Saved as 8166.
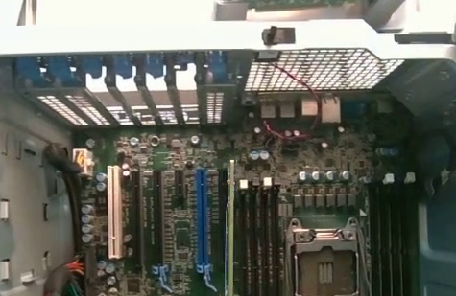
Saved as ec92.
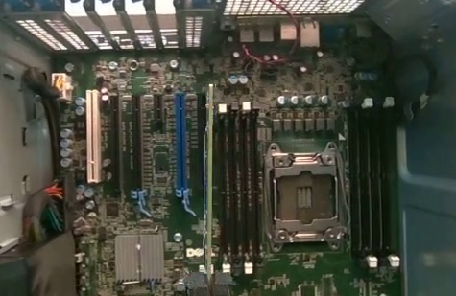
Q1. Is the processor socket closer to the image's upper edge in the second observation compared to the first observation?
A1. yes

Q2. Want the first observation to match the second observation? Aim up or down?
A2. down

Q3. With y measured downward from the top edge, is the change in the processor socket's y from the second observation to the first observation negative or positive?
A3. positive

